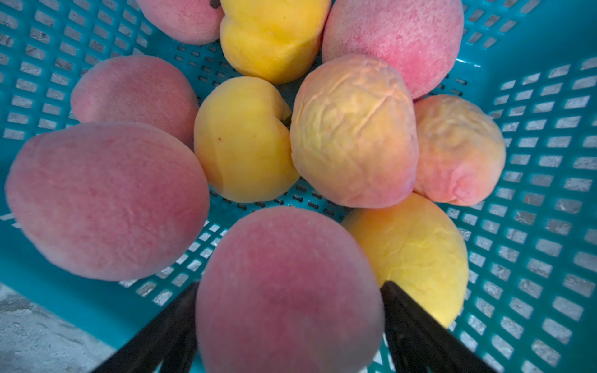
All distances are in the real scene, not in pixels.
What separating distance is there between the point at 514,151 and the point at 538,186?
2.6 cm

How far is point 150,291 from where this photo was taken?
0.372 feet

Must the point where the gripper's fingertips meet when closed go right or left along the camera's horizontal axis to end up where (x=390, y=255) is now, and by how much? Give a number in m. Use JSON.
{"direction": "right", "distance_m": 0.048}

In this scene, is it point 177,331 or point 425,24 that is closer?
point 177,331

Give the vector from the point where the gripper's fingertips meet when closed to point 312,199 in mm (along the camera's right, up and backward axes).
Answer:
(16, 31, -90)

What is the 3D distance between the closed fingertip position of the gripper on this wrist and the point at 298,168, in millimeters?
57

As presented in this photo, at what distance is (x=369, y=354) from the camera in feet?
0.226

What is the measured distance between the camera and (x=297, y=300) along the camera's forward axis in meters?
0.066

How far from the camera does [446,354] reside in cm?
6.0

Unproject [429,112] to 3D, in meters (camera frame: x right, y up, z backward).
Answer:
(0.081, 0.036, -0.125)

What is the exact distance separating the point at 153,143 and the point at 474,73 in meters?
0.228

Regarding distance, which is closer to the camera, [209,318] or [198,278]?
[209,318]

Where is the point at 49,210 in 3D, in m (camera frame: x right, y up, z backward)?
(-0.089, -0.012, -0.076)

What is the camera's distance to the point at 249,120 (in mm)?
117

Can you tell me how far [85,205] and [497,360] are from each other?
20.0cm

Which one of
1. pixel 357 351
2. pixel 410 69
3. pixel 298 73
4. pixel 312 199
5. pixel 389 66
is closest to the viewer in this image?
pixel 357 351

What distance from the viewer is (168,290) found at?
0.117 m

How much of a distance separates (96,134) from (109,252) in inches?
1.80

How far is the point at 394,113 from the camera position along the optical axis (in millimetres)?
85

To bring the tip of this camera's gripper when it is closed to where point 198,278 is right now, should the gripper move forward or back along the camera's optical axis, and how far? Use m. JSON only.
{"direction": "forward", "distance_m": 0.035}

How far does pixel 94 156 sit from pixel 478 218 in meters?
0.211

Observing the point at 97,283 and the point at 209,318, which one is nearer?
the point at 209,318

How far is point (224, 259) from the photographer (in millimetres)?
76

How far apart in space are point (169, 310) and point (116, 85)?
126 millimetres

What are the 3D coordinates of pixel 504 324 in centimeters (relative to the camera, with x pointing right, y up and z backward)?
(11.2, -7.4, -11.1)

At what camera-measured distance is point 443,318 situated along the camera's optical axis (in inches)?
4.06

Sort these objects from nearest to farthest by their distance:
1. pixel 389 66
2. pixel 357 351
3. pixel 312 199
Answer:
pixel 357 351, pixel 389 66, pixel 312 199
